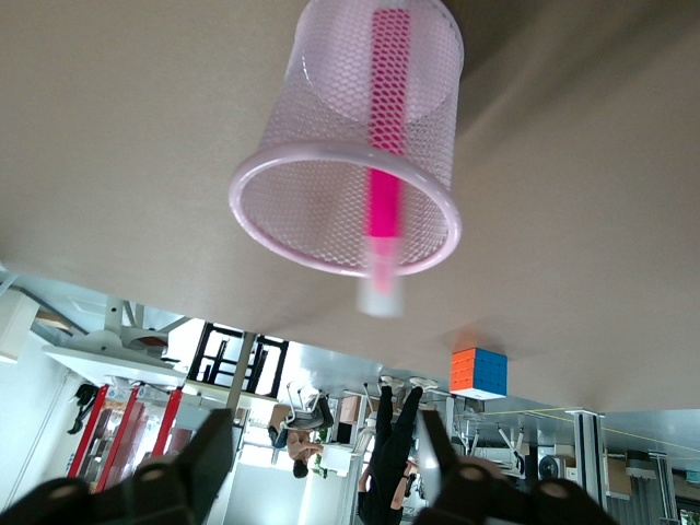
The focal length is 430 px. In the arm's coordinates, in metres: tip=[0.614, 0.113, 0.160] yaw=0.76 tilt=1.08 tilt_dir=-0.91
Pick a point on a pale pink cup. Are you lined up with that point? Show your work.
Pale pink cup: at (318, 175)
Going straight down, the gripper lands at: (356, 250)
Offset right in the image: about -0.024 m
Offset up in the image: about 0.005 m
Image right, in the arm's axes = (cos(yaw), sin(yaw)) = (cos(0.76), sin(0.76)) = (0.725, 0.689)
Image up, in the arm's axes = (-sin(yaw), cos(yaw)) = (-0.689, 0.725)
Move = offset right * image right + offset up * image up = -0.024 * (0.725, 0.689) + 0.005 * (-0.689, 0.725) = (-0.021, -0.013) m
New position = tip + move = (0.614, 0.113) + (-0.021, -0.013) = (0.593, 0.100) m
Distance to move = sqrt((-0.021)^2 + (-0.013)^2) = 0.025 m
Lined up (within 0.02 m)? 0.025 >= 0.02, so no
